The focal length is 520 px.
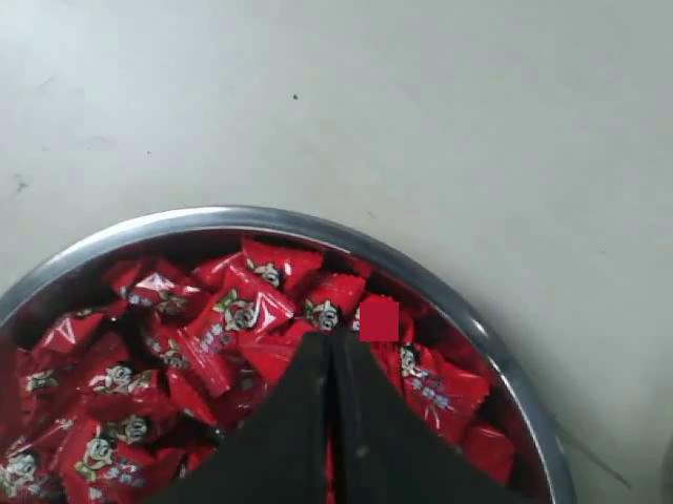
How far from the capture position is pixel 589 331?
19.8cm

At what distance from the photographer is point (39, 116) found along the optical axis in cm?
22.3

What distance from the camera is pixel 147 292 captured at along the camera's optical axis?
18.5cm

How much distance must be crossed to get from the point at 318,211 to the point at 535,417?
10.7cm

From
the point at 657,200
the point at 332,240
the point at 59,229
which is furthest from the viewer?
the point at 59,229

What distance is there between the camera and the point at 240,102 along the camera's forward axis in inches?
8.42

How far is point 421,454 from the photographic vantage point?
70mm

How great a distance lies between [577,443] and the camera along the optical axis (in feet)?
0.65

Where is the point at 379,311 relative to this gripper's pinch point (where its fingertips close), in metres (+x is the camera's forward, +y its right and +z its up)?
(0.068, 0.017, 0.002)

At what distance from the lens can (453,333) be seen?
176mm

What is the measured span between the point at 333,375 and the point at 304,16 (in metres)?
0.16

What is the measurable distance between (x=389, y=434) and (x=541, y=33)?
17.9cm

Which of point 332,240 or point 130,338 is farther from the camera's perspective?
point 130,338

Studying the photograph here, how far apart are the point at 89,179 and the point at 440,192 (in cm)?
14.6

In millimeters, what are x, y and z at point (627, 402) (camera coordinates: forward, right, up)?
(197, 110, -65)

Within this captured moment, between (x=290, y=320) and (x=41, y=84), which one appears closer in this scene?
(x=290, y=320)

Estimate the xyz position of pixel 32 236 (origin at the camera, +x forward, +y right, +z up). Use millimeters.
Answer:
(222, -129, -3)

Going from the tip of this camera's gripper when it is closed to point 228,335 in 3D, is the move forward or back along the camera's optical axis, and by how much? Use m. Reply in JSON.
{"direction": "forward", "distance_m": 0.056}

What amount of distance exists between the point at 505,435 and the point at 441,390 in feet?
0.09

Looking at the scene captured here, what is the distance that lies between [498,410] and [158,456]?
0.12 meters

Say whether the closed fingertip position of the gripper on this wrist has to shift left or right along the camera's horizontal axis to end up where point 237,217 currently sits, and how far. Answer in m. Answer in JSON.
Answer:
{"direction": "left", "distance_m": 0.033}

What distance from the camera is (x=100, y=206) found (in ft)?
0.72

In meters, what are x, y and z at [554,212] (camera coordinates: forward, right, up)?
(0.200, 0.084, 0.007)

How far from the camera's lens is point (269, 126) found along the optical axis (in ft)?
0.70

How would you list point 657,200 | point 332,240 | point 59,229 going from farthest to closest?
point 59,229, point 657,200, point 332,240

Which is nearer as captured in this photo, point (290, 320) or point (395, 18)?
point (290, 320)

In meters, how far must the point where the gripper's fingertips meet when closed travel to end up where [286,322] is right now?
0.06
